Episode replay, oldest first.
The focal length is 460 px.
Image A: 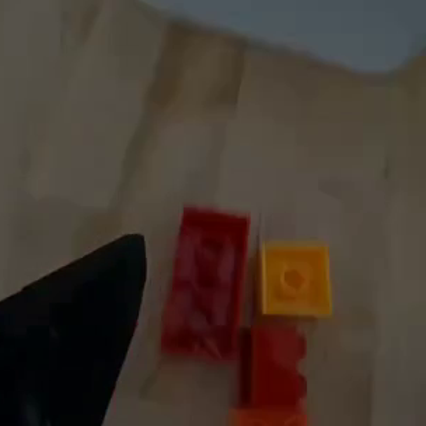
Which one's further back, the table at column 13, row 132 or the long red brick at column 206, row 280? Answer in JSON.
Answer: {"result": "table"}
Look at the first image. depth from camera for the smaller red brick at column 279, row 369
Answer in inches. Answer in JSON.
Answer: {"result_in": 7.2}
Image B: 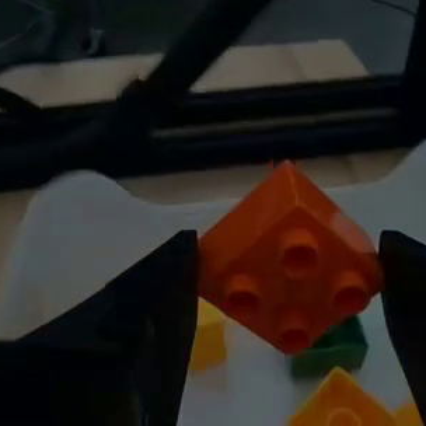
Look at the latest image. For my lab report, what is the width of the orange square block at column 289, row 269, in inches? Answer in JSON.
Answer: {"result_in": 1.4}
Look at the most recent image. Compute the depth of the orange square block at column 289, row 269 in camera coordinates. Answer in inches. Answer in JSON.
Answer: {"result_in": 3.7}
